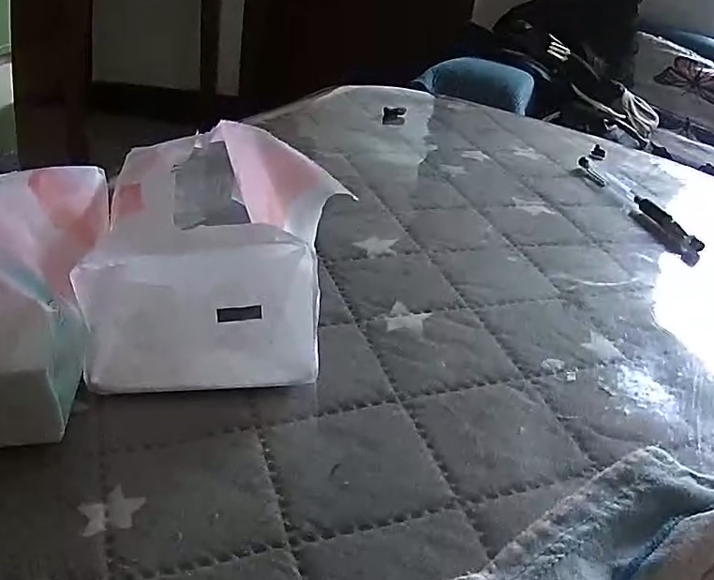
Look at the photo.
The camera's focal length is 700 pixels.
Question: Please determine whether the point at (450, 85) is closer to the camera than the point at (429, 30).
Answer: yes

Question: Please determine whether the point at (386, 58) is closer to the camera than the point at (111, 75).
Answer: yes

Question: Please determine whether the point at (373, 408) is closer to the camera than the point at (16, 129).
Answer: yes

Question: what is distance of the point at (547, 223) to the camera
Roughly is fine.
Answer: I'd estimate 0.4 meters.

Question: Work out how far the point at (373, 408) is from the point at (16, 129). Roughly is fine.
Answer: I get 3.1 meters.

